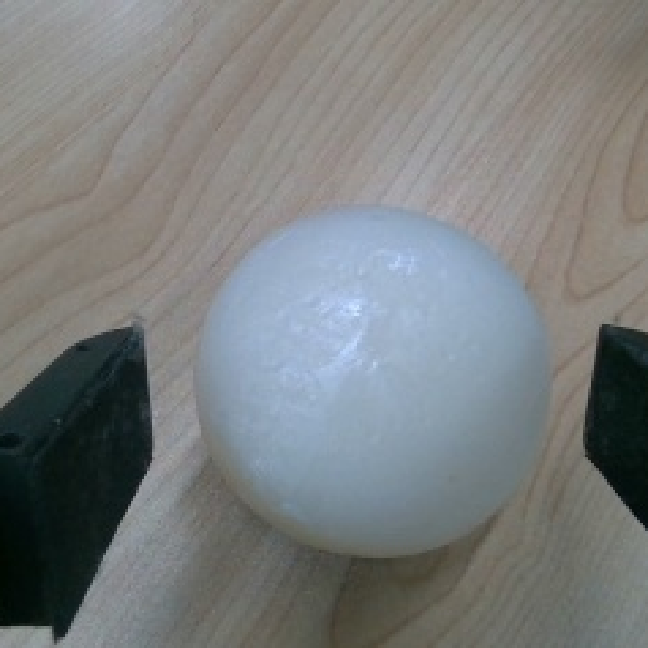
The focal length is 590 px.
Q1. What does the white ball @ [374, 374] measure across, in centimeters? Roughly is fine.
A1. 6 centimeters

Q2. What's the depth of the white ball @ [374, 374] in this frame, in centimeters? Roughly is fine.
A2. 10 centimeters

